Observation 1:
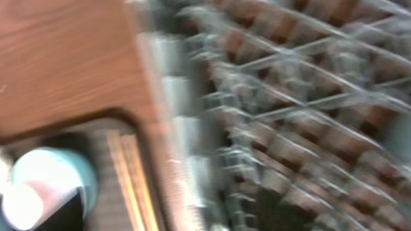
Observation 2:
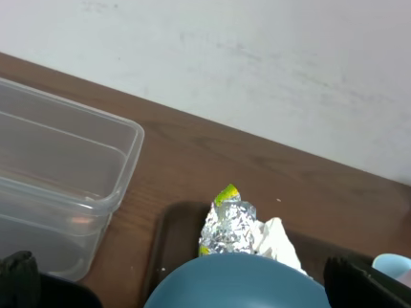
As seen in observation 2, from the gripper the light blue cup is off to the right.
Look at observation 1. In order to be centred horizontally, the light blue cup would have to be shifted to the right.
